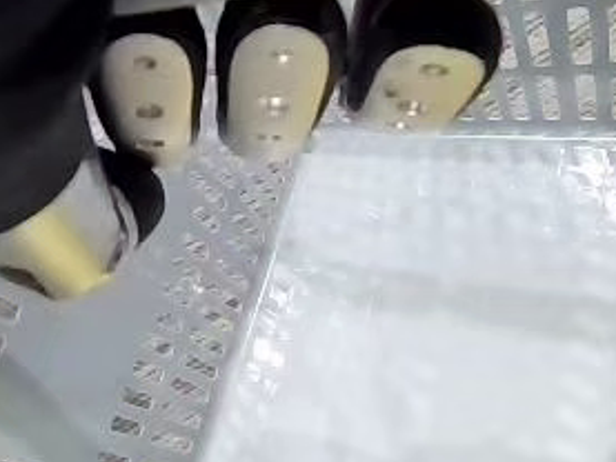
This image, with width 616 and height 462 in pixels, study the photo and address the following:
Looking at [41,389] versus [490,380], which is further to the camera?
[490,380]

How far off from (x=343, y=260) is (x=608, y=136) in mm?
128

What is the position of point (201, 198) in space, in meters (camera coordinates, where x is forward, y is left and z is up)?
(0.311, 0.049, 0.015)

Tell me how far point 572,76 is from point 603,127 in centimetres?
3.2

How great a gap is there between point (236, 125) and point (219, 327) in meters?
0.25

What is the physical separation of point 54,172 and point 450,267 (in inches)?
11.19

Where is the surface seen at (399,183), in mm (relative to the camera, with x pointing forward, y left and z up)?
(362, -45, 25)

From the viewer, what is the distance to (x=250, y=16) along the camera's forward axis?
78 millimetres

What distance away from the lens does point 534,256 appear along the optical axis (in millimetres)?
330

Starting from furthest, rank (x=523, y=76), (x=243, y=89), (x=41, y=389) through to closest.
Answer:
(x=523, y=76), (x=41, y=389), (x=243, y=89)

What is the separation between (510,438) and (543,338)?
4.4 cm

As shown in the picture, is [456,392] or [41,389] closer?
[41,389]

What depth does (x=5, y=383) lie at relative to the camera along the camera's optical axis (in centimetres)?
21.5

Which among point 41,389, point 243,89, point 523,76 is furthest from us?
point 523,76

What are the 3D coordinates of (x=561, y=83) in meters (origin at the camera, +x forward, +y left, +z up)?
(0.312, -0.104, 0.064)

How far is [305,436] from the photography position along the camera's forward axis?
1.058 ft

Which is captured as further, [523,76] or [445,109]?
[523,76]

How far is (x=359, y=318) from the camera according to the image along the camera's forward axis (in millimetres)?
343

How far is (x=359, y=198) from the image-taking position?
0.37 m

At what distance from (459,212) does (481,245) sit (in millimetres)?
19

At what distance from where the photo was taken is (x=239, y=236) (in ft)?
1.13

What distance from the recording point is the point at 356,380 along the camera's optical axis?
1.081 feet

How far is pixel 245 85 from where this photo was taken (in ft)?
0.29
